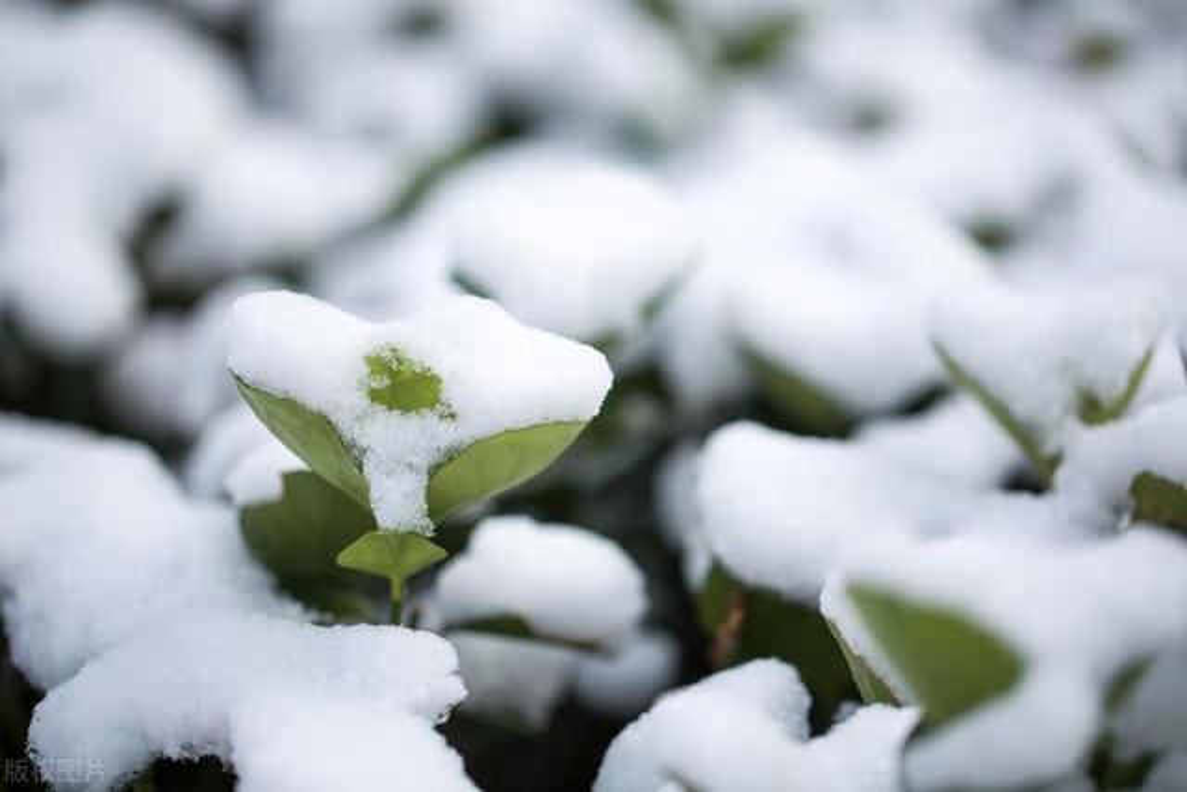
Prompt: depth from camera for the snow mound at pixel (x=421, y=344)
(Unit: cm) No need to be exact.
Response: That's 24 cm.

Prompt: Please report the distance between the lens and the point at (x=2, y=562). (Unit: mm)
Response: The depth is 289 mm.

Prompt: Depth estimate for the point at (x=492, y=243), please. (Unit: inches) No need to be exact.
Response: Depth: 13 in.

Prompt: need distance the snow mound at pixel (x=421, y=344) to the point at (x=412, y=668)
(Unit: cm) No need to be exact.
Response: I get 5 cm.

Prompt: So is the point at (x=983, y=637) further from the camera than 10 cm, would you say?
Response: Yes.

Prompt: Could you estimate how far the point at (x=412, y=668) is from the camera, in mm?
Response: Estimated at 244 mm.

